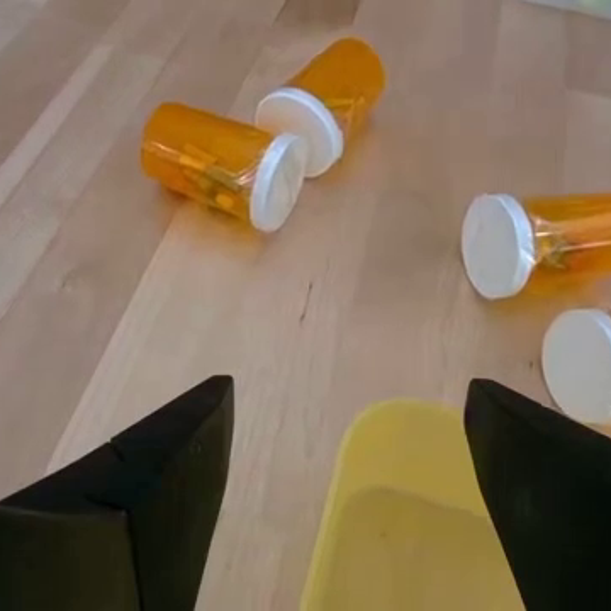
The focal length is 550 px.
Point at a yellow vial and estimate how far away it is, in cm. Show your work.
Position in the image: (226, 163)
Edge pixels: (141, 146), (298, 188)
Size in pixels = √((298 − 141)² + (188 − 146)²) = 163 px
True size ≈ 7.6 cm
Depth = focal length × true size ÷ size in pixels = 550 × 7.6 ÷ 163 = 25.6 cm
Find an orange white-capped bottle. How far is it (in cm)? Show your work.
Position in the image: (547, 243)
Edge pixels: (553, 197), (553, 291)
Size in pixels = 291 − 197 = 94 px
True size ≈ 4.1 cm
Depth = focal length × true size ÷ size in pixels = 550 × 4.1 ÷ 94 = 24.0 cm
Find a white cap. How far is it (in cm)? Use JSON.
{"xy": [589, 358], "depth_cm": 21.2}
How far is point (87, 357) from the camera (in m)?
0.230
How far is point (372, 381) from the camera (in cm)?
23.5
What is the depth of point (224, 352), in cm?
23.7
